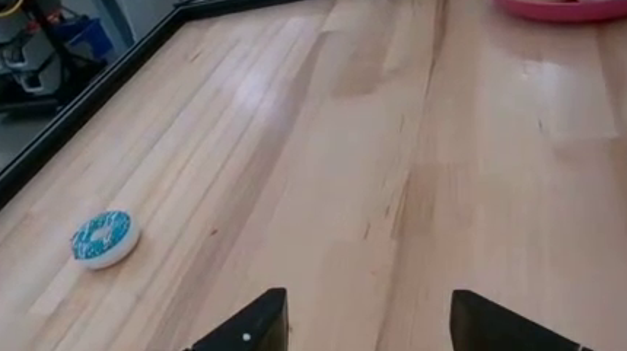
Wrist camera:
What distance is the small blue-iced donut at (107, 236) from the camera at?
approx. 336 mm
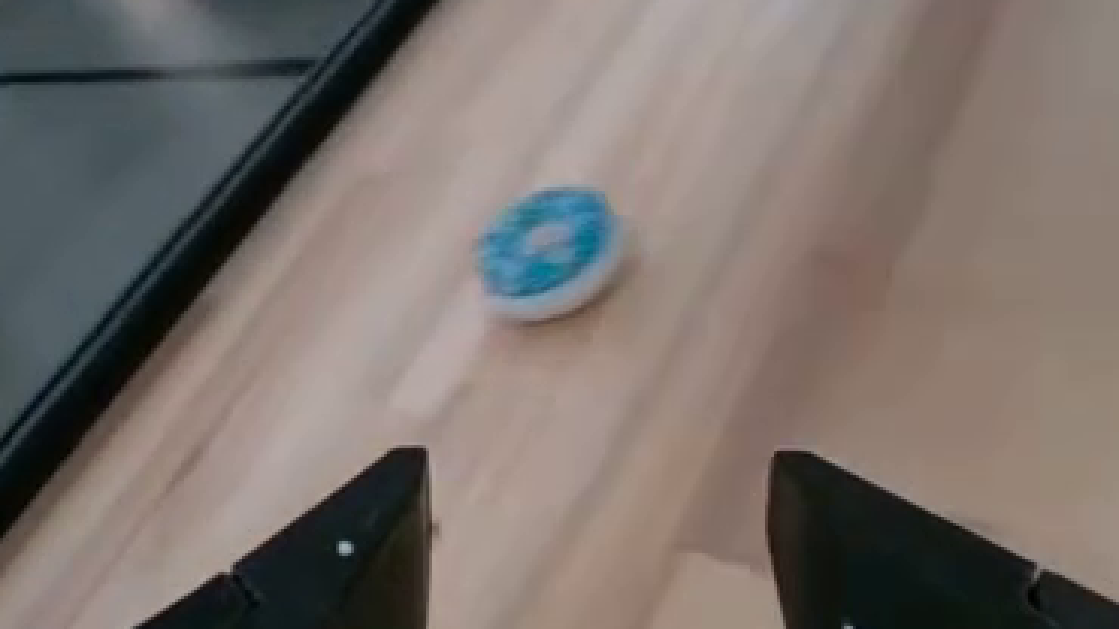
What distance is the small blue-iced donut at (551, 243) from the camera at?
approx. 305 mm
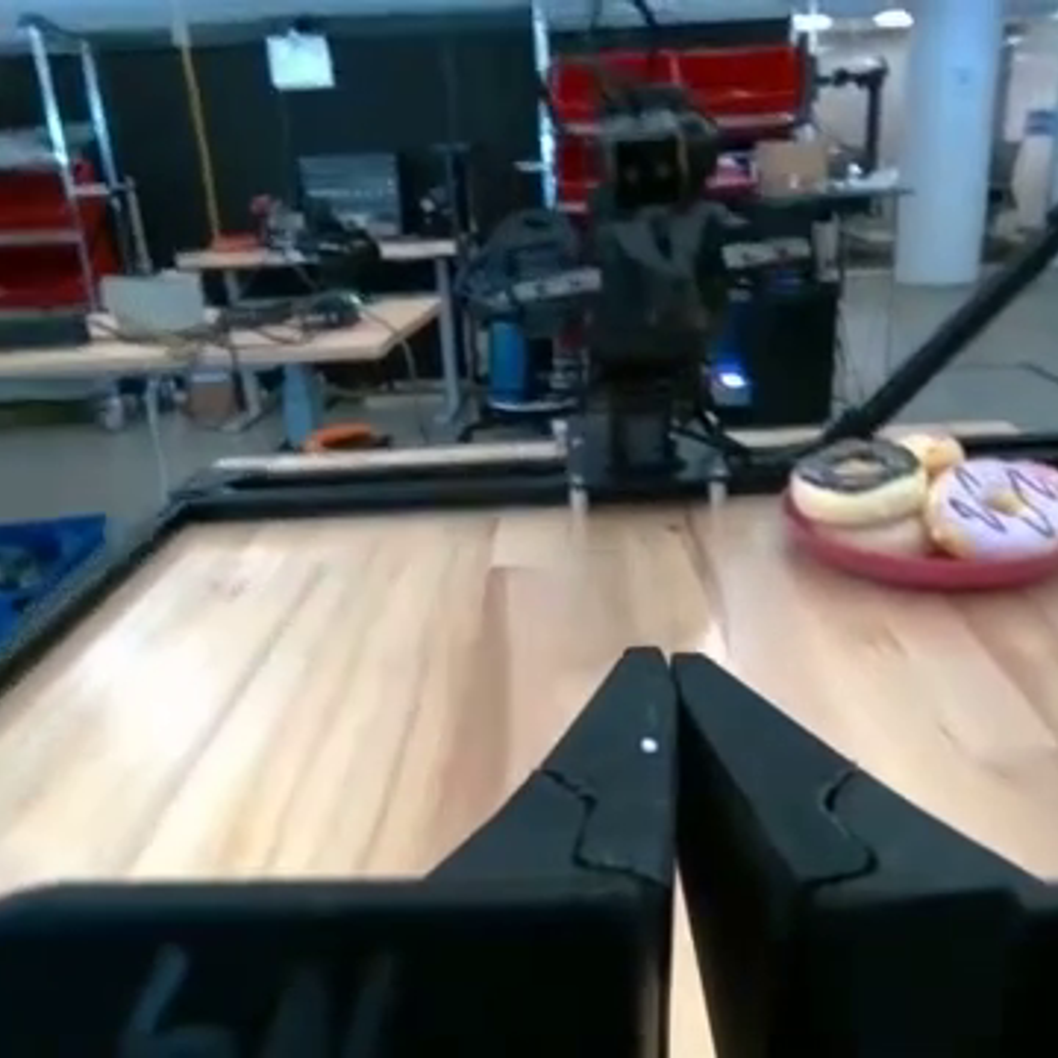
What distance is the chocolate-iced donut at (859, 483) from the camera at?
approx. 579 mm
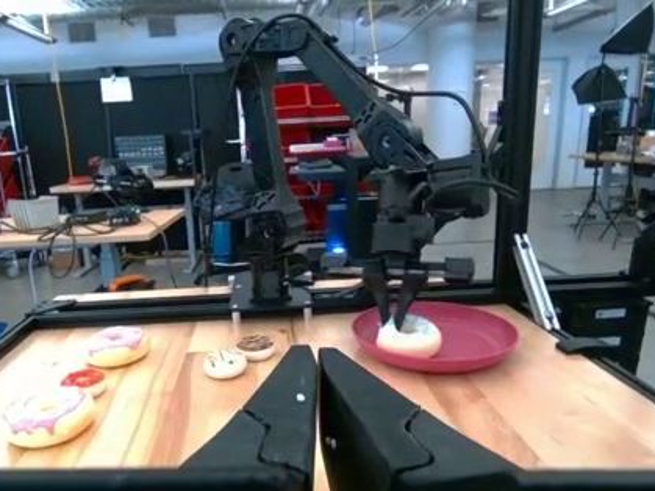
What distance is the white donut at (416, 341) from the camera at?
approx. 567 mm
